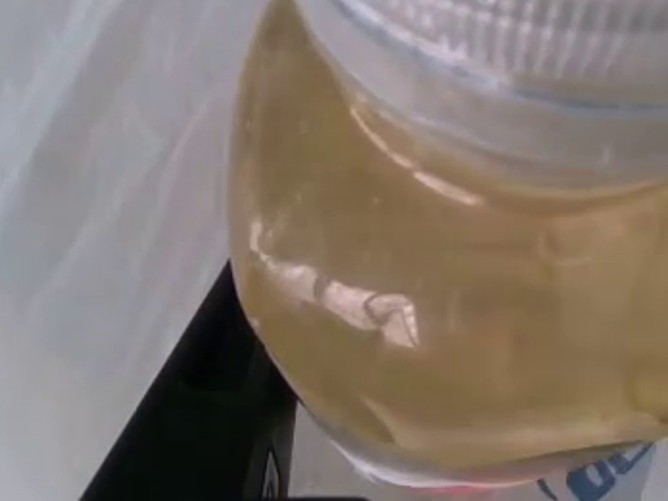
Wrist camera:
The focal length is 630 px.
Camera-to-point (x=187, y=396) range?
The depth is 8.0 centimetres.
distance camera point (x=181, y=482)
Estimated at 7.2 centimetres.
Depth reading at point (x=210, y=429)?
I'd say 7.6 centimetres.
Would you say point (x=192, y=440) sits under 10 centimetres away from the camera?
Yep
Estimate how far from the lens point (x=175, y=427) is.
I'd estimate 7.7 centimetres.
